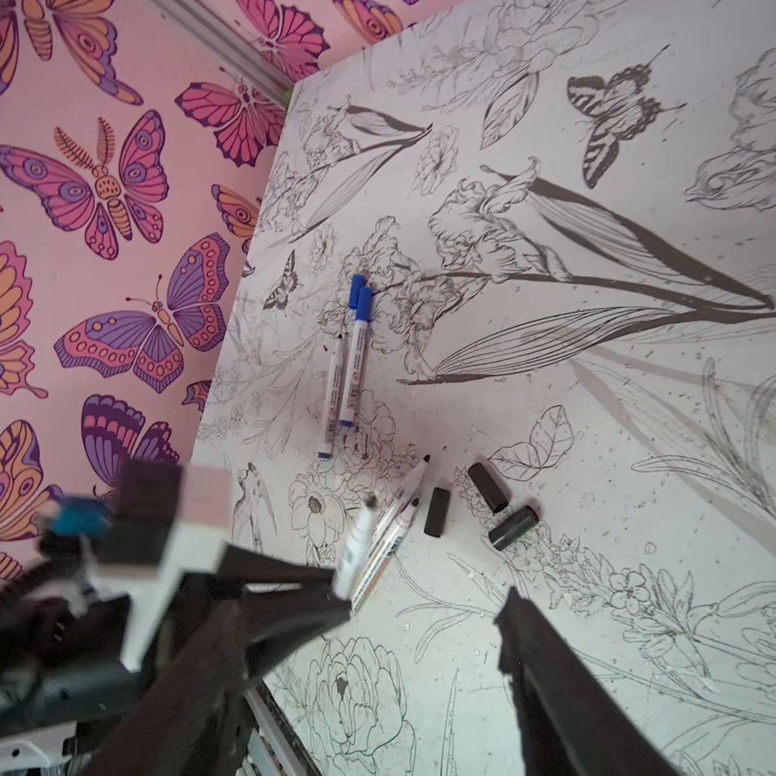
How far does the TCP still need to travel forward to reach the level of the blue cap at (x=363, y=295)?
384 mm
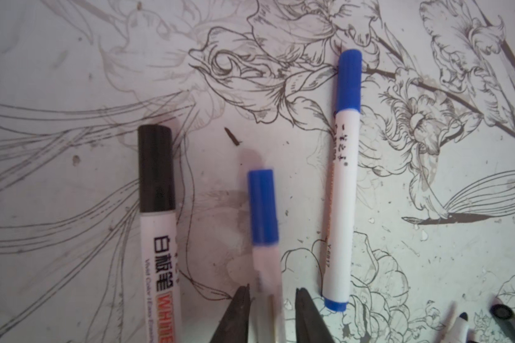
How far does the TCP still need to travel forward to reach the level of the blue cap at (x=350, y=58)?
75 mm
